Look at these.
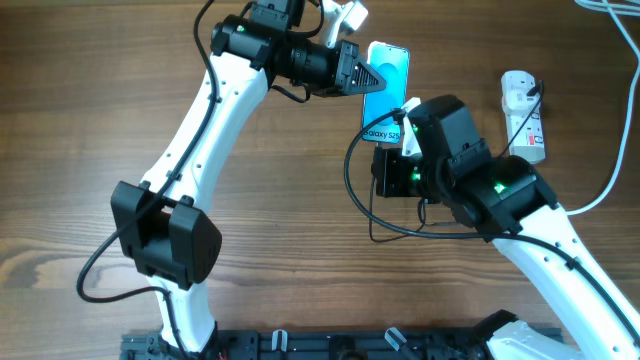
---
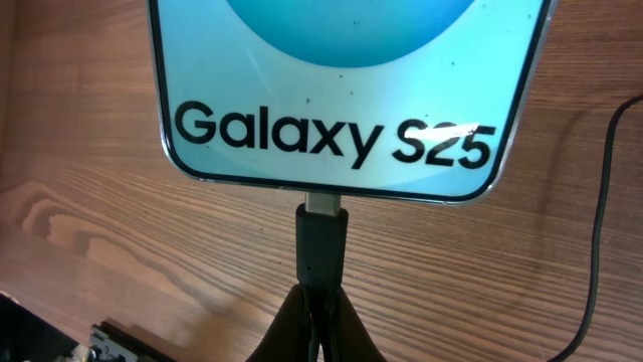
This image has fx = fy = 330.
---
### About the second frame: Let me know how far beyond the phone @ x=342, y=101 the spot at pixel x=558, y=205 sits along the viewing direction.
About 18.9cm.

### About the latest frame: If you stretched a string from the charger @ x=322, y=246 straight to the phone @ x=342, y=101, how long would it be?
About 3.9cm.

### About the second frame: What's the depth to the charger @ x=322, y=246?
About 8.3cm.

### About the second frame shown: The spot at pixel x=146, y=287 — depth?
About 45.7cm.

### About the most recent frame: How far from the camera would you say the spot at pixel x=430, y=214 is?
About 29.1cm.

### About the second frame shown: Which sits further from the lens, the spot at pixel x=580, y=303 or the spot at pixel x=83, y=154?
The spot at pixel x=83, y=154.

